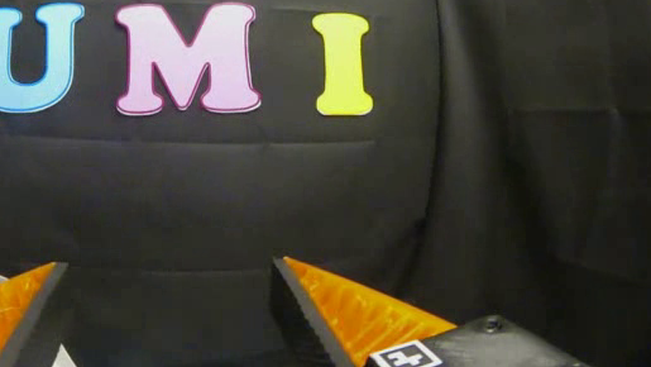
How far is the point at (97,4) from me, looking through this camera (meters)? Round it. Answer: 0.86 m.
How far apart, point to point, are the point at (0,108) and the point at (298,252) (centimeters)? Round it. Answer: 90 cm.
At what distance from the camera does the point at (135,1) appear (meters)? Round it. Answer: 0.90 m.
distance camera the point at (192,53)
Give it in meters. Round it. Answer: 0.96 m.
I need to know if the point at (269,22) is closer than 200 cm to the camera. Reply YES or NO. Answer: YES.
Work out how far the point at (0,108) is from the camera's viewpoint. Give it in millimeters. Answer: 776 mm.
